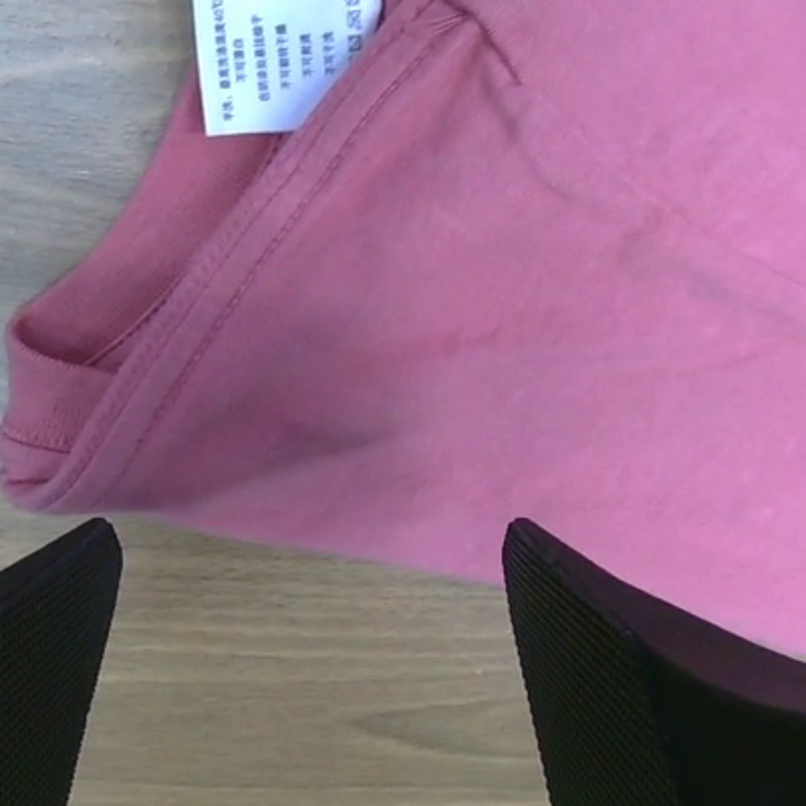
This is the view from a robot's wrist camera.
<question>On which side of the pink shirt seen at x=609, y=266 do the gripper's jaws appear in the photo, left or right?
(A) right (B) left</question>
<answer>B</answer>
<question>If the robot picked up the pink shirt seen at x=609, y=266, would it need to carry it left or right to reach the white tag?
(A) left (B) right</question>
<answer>A</answer>
